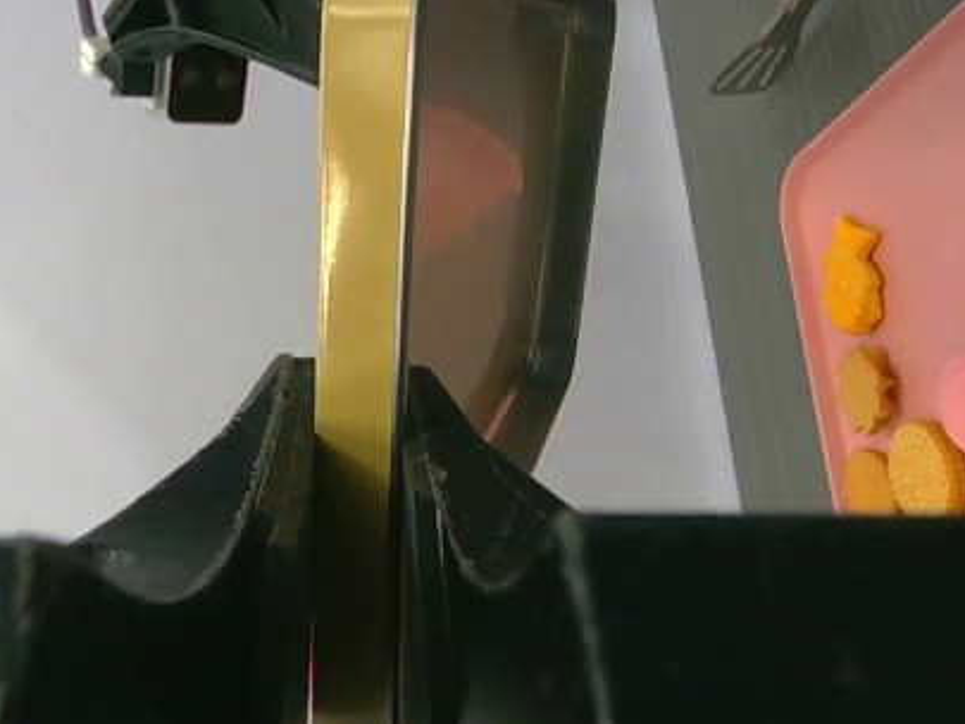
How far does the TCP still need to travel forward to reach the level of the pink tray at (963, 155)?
Around 8.5in forward.
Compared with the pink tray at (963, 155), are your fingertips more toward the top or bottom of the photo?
The fingertips are nearer the bottom of the photo than the pink tray at (963, 155).
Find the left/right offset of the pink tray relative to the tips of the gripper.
From here, 10.4in to the right.
